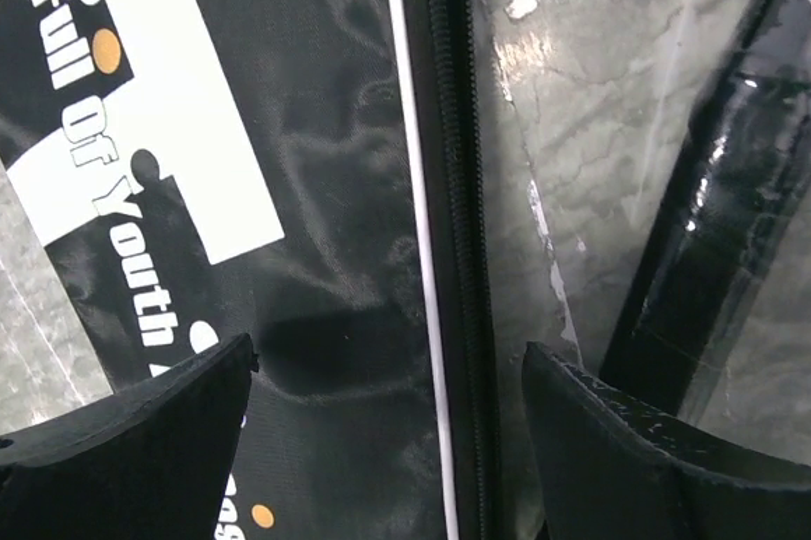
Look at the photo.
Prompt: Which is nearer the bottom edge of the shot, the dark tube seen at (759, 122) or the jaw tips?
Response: The jaw tips are closer to the bottom edge than the dark tube seen at (759, 122).

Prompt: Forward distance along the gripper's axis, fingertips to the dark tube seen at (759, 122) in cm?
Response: Roughly 0.9 cm ahead of the tips.

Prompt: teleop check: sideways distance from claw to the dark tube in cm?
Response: 7.3 cm right.

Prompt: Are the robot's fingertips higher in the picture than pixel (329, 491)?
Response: Yes.

